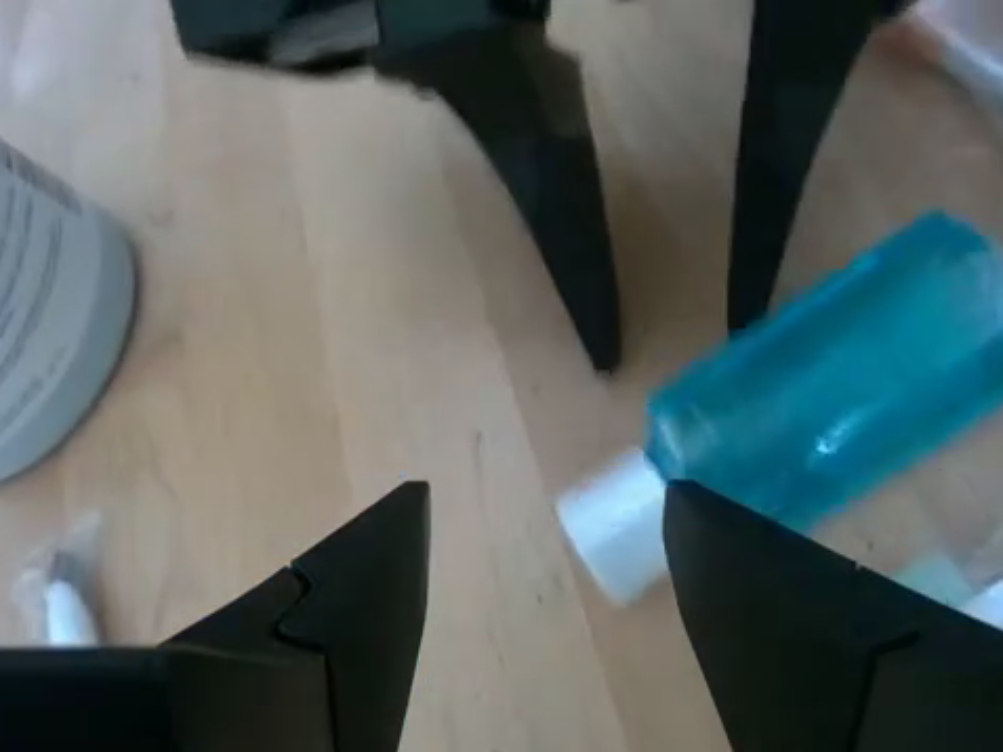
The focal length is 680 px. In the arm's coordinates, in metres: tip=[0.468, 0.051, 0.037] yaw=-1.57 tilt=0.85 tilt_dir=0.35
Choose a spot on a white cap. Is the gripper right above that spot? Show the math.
White cap: pixel (612, 526)
Going straight down, the gripper lands at: (581, 536)
Gap right in the picture ≈ 0.006 m
Gap up in the picture ≈ 0.001 m
Picture right, in the arm's axes = (cos(yaw), sin(yaw)) = (cos(-1.57), sin(-1.57)) = (0.001, -1.000)
Picture up, in the arm's axes = (-sin(yaw), cos(yaw)) = (1.000, 0.001)
Move = gap right × picture right + gap up × picture up = 0.006 × (0.001, -1.000) + 0.001 × (1.000, 0.001) = (0.001, -0.006) m
Goal = tip + move = (0.468, 0.051) + (0.001, -0.006) = (0.469, 0.045) m
Length of the move = √(0.001² + (-0.006)²) = 0.006 m
Lined up (within 0.02 m)? 0.006 < 0.02, so yes
